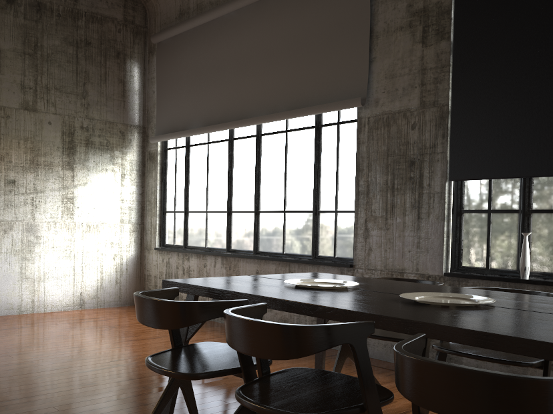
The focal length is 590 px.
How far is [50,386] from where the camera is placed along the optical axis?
493 cm

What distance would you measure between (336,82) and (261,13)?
1.75m

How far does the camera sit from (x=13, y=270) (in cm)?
862

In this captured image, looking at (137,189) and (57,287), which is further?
(137,189)

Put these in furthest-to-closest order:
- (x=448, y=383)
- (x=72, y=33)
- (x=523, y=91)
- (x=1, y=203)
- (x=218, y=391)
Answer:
1. (x=72, y=33)
2. (x=1, y=203)
3. (x=523, y=91)
4. (x=218, y=391)
5. (x=448, y=383)

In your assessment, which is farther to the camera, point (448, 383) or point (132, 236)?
point (132, 236)

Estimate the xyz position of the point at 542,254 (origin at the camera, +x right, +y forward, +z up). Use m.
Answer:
(2.32, 5.17, -0.41)

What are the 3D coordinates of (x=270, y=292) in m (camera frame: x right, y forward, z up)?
(-0.04, 3.65, -0.53)

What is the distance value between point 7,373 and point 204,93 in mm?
4961

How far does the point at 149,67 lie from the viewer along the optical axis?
10132mm

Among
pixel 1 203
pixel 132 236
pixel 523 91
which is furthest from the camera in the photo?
pixel 132 236

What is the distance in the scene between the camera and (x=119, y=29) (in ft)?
32.3

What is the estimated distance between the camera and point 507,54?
5.43 meters

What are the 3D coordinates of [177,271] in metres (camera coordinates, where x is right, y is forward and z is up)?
(-1.57, 9.28, -1.02)

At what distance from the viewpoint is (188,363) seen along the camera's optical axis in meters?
3.48

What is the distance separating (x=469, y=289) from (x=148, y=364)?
224 centimetres

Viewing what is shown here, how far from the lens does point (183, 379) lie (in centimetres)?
325

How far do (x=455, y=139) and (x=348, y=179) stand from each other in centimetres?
144

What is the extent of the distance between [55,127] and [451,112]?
604 cm

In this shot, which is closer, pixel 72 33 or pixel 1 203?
pixel 1 203

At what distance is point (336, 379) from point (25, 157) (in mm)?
7145

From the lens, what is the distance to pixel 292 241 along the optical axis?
7.51 metres

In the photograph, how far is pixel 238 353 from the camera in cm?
332
